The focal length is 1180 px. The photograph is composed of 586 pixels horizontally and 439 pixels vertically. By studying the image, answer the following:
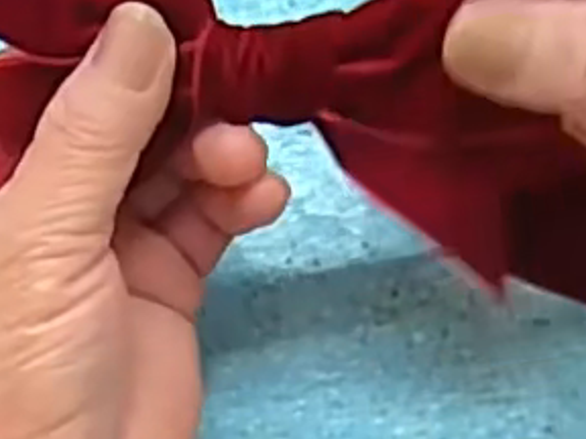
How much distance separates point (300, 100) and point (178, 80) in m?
0.026

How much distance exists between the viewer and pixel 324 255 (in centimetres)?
32.1

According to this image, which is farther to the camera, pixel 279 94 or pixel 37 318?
pixel 279 94

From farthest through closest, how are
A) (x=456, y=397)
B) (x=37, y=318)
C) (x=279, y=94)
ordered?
(x=456, y=397) → (x=279, y=94) → (x=37, y=318)

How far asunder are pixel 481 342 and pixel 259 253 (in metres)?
0.063

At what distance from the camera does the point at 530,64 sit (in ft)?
0.789

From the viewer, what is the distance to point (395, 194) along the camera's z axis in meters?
0.263

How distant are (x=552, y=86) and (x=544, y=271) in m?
0.086

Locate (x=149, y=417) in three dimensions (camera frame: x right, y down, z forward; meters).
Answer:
(-0.030, 0.041, 0.249)

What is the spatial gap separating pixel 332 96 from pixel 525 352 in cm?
10.3

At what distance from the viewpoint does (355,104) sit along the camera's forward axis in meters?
0.253

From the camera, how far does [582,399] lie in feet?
1.019

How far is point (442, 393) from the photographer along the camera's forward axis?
31.1 centimetres

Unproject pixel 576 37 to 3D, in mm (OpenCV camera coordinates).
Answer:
(56, -36, 237)

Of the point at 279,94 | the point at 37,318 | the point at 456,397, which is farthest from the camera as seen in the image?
the point at 456,397

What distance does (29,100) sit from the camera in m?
0.248

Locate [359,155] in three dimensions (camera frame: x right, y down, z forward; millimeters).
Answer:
(14, -14, 259)

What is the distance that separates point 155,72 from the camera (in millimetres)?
240

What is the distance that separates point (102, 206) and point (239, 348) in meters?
0.092

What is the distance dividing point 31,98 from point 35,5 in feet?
0.065

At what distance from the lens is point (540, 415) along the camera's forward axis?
309 mm
